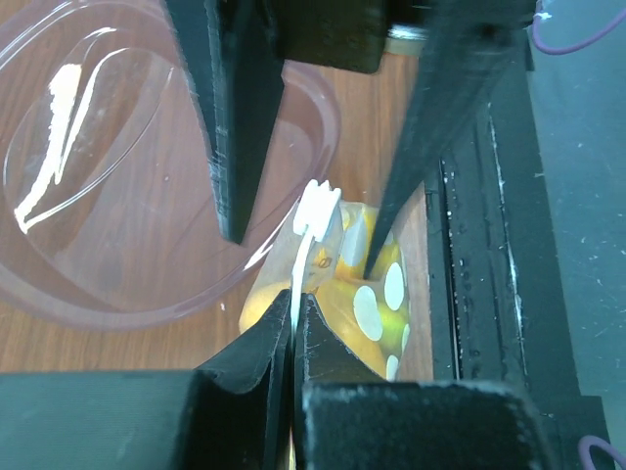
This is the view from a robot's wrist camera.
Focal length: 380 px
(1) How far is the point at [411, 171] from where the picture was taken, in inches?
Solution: The distance between the lens and the point at [411, 171] is 4.3 in.
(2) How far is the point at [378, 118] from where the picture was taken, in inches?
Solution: The distance between the lens and the point at [378, 118] is 19.2 in.
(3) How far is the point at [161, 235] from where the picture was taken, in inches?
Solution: The distance between the lens and the point at [161, 235] is 18.1 in.
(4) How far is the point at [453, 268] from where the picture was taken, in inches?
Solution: The distance between the lens and the point at [453, 268] is 16.6 in.
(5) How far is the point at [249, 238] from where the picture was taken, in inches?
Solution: The distance between the lens and the point at [249, 238] is 17.7 in.
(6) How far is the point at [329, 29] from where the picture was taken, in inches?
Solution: The distance between the lens and the point at [329, 29] is 5.3 in.
